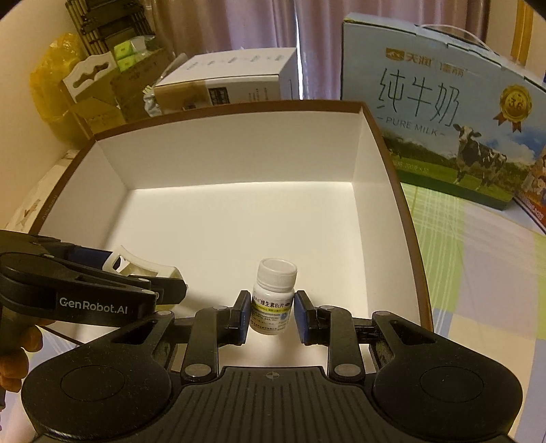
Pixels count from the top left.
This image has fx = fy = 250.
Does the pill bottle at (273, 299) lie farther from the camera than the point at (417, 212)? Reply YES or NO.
NO

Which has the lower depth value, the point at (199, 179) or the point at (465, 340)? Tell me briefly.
The point at (465, 340) is in front.

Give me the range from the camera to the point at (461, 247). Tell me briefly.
Close to 24.6cm.

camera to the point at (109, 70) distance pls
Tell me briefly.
That's 90.3cm.

